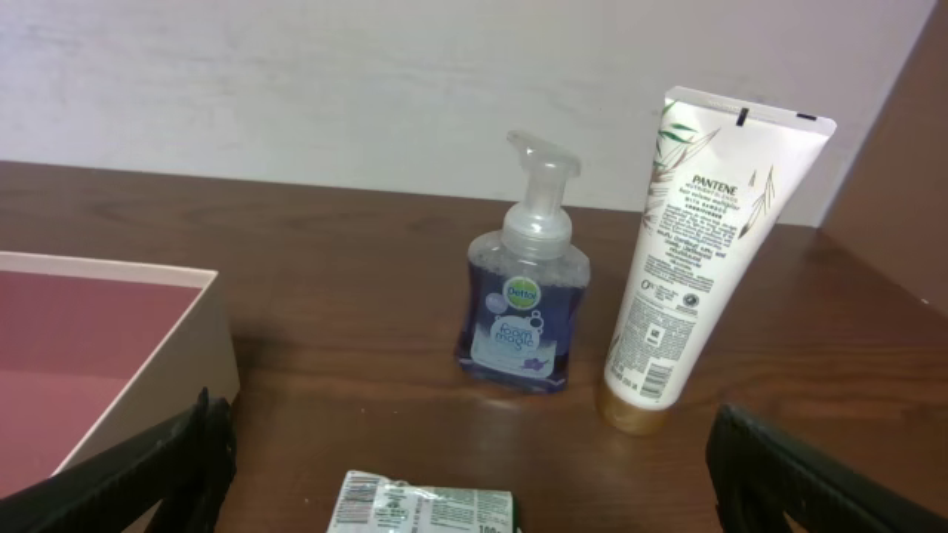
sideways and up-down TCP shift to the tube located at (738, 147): right by 129 mm, up by 27 mm
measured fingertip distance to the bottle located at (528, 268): 198 mm
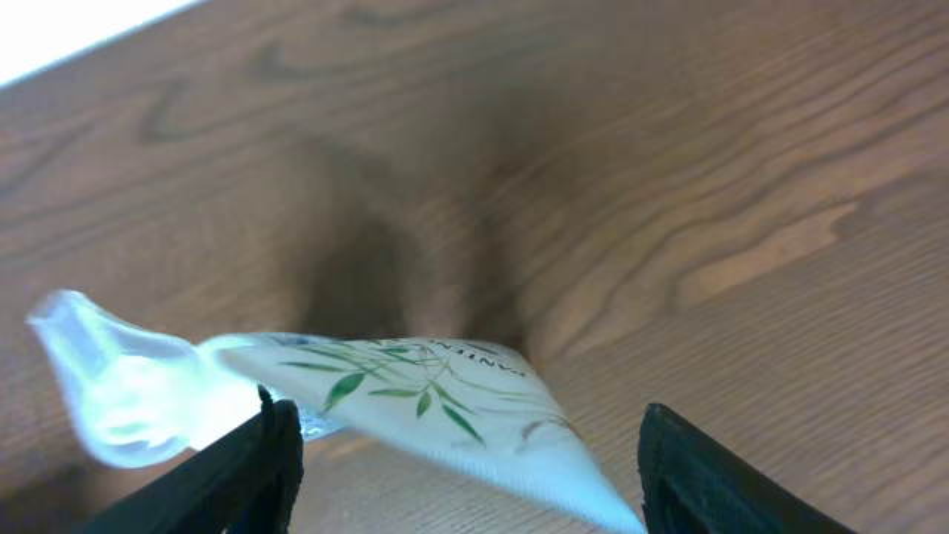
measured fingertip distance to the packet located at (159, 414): 93 mm
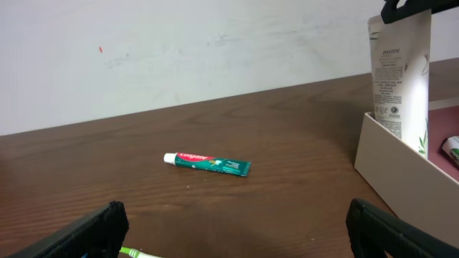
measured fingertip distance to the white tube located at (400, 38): 240 mm
